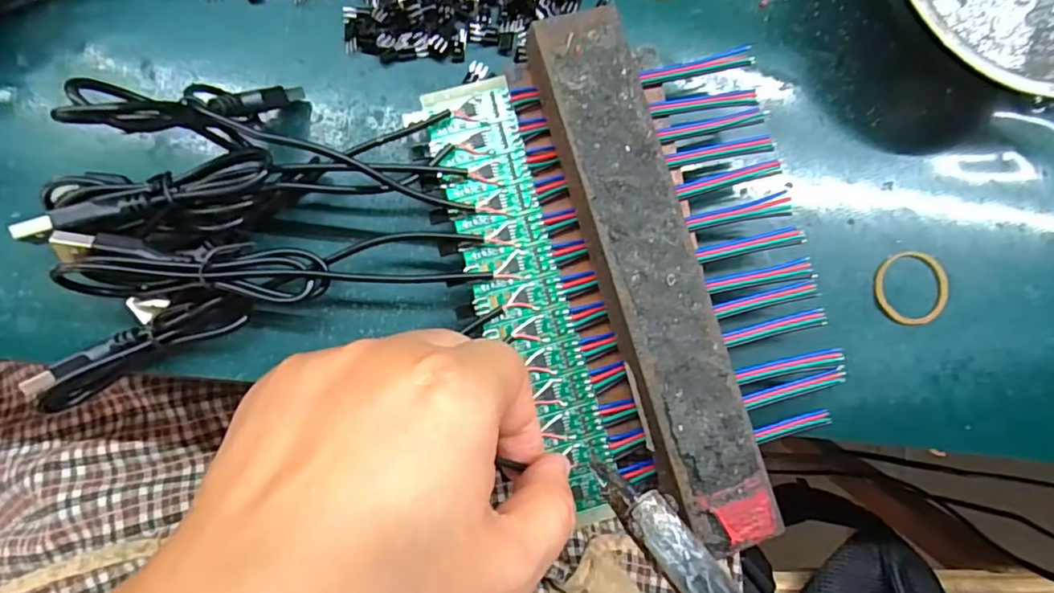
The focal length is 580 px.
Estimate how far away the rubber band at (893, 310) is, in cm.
24.8
